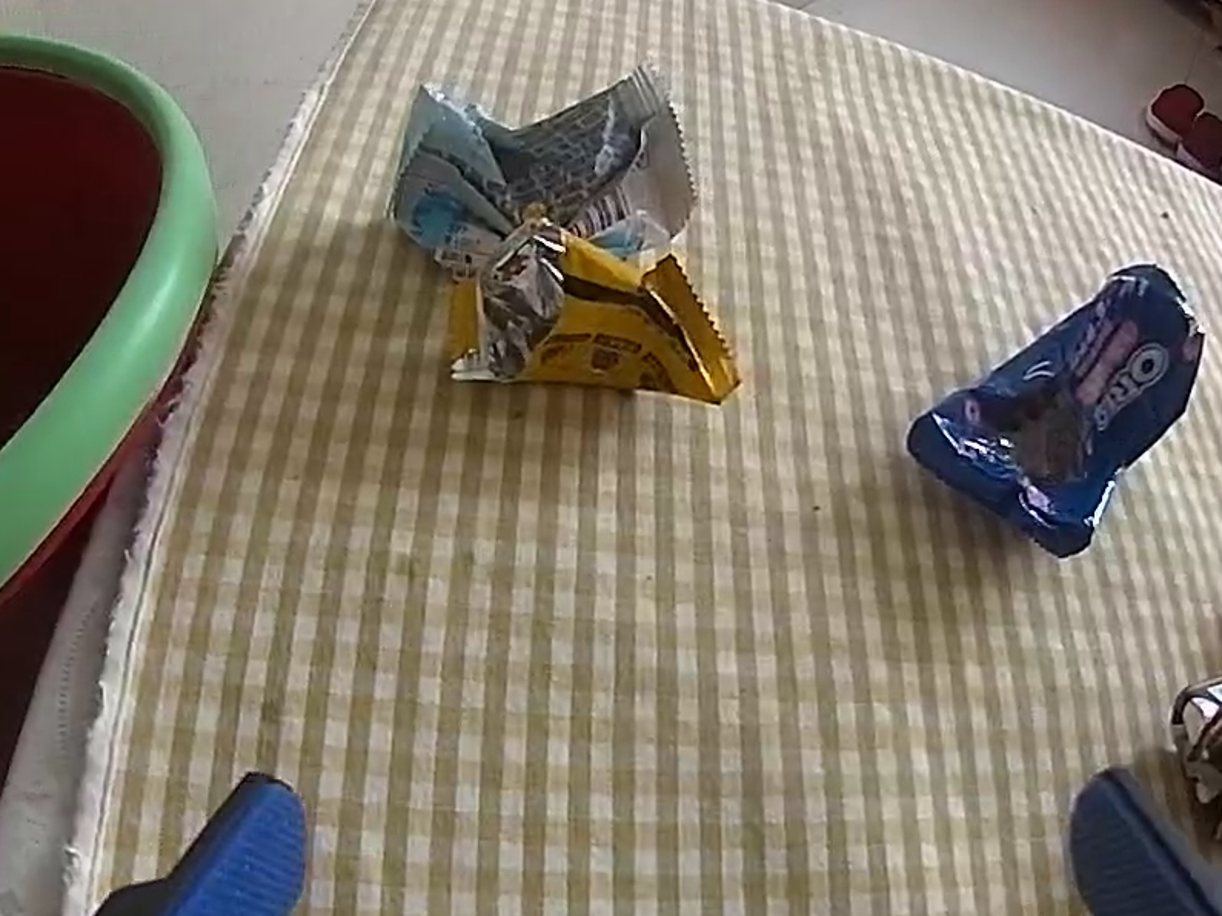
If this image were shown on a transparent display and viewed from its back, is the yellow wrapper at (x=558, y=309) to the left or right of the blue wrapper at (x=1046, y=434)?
right
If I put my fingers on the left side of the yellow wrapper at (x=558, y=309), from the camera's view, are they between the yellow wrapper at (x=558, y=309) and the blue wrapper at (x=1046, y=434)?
no
